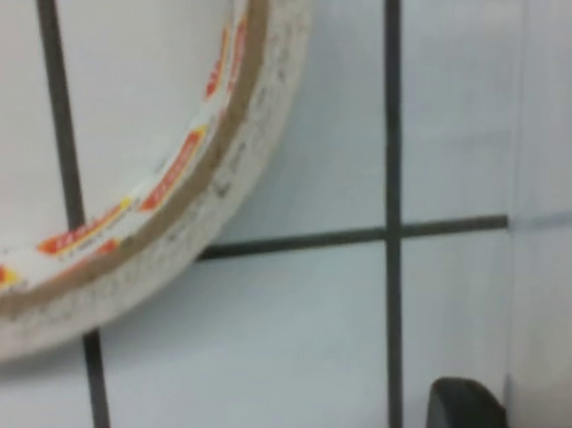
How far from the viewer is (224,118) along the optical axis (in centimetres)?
10.1

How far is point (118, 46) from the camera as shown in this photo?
111 mm

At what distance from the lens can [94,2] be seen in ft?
0.358

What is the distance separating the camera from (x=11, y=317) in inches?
4.06

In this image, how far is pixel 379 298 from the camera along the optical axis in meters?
0.128

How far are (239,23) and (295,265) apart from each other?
0.126ft

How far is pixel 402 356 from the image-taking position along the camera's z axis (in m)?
0.131

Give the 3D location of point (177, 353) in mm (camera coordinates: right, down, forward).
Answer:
(-17, 22, 124)

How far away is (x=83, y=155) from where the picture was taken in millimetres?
114

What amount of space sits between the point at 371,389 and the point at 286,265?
0.087ft

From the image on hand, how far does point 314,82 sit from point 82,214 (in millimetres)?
38

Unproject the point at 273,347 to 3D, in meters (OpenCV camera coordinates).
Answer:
(-0.002, 0.021, 0.127)

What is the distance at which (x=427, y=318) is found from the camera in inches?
5.13

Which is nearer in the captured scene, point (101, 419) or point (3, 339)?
point (3, 339)

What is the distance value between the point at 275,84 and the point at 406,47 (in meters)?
0.027

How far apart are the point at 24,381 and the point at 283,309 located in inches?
1.59

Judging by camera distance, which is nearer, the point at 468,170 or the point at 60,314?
the point at 60,314

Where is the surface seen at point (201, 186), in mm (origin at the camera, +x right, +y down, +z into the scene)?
(-11, -3, 102)

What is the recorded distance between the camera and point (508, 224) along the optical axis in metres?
0.128

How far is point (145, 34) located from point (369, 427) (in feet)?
0.236
